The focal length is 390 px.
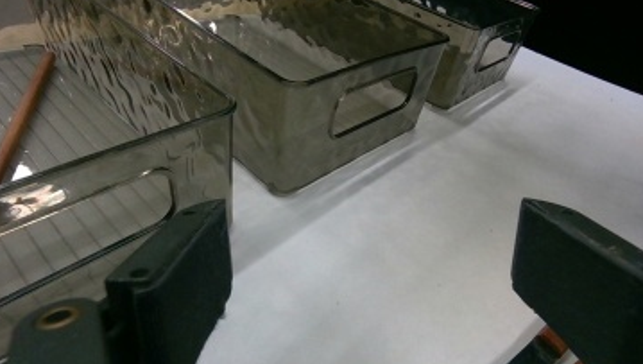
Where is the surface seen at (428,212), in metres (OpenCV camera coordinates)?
(0.070, 0.020, 0.248)

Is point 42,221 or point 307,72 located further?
point 307,72

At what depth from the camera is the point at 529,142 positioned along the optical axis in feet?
1.100

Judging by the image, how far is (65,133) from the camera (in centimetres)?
25.0

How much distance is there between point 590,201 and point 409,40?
0.185m

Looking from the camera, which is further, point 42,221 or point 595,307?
point 42,221

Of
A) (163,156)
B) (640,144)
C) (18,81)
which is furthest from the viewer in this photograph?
(640,144)

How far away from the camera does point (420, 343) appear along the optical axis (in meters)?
0.178

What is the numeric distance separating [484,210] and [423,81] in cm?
10.1

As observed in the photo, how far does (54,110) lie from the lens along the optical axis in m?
0.267

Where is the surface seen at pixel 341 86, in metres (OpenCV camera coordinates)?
(0.011, -0.051, 0.212)

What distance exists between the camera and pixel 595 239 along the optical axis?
0.239 ft

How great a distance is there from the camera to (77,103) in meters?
0.276

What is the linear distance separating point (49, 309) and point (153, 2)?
0.772 ft

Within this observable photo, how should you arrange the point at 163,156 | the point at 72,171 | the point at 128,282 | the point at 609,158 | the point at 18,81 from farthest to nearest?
the point at 609,158, the point at 18,81, the point at 163,156, the point at 72,171, the point at 128,282

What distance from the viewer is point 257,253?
8.08 inches

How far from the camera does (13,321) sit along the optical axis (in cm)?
14.1

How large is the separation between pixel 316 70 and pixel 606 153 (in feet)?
0.921

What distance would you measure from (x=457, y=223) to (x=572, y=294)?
0.172 meters

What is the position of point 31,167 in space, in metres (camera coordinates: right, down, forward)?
(-0.162, -0.008, 0.225)

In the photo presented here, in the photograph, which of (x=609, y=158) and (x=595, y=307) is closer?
(x=595, y=307)

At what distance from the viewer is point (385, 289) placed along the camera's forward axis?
0.654 feet
